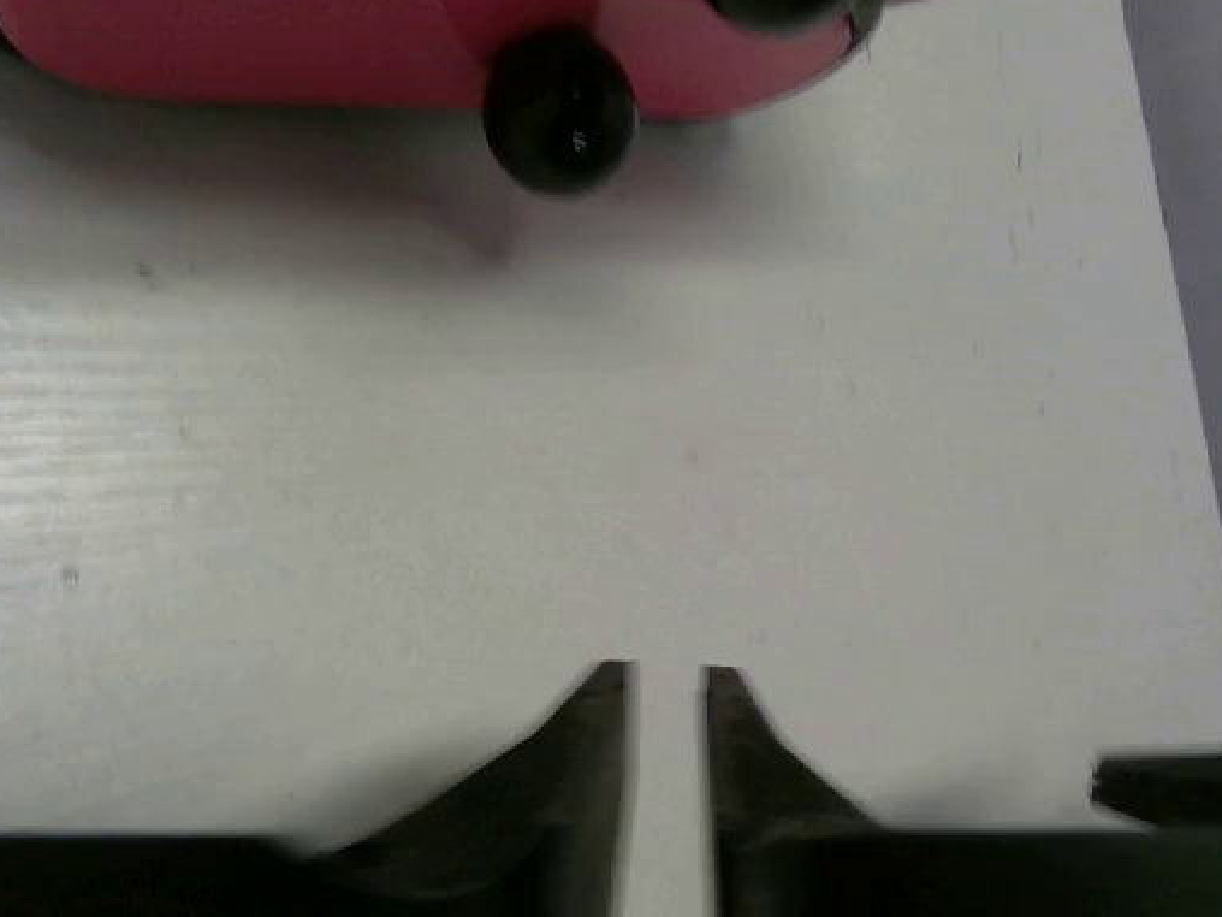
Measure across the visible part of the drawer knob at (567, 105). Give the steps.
Actual size: about 3.0 cm
Opposite edges: (489, 145), (625, 77)
Size in the image = sqrt((625 - 489)^2 + (145 - 77)^2) = 152 px
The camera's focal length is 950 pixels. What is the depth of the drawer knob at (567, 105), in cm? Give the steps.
Distance = focal length * actual size / size in the image = 950 * 3.0 / 152 = 18.8 cm
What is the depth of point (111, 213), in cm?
15.9
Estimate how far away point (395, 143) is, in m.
0.198
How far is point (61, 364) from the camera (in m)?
0.152
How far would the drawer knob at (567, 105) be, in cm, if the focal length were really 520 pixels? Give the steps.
Distance = focal length * actual size / size in the image = 520 * 3.0 / 152 = 10.3 cm
